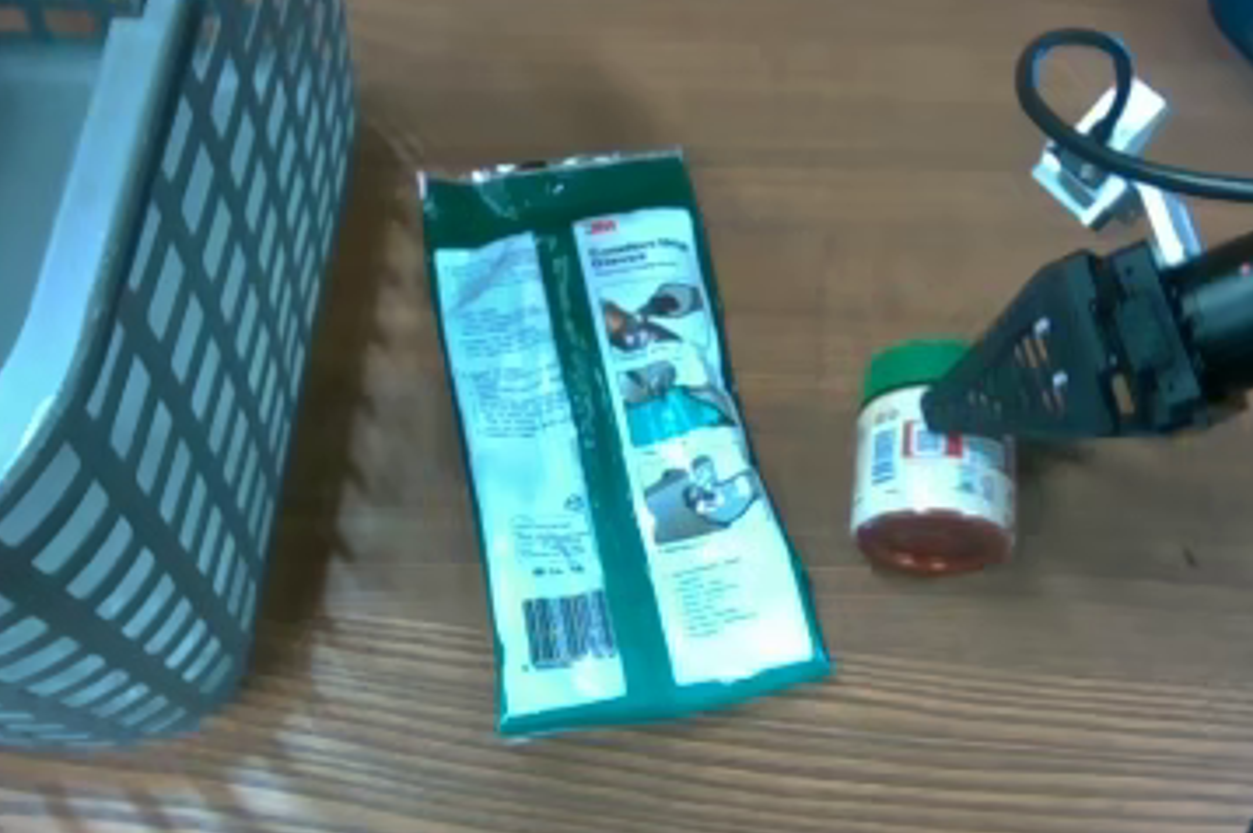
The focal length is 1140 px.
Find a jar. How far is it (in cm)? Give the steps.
Location: (932, 502)
Edge pixels: (932, 341), (932, 575)
Size in pixels = 575 − 341 = 234 px
True size ≈ 10.0 cm
Distance = focal length × true size ÷ size in pixels = 1140 × 10.0 ÷ 234 = 48.7 cm
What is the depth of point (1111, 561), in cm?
50.9
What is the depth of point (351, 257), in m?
0.571
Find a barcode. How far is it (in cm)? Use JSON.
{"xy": [565, 621], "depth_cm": 47.2}
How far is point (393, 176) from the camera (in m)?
0.595
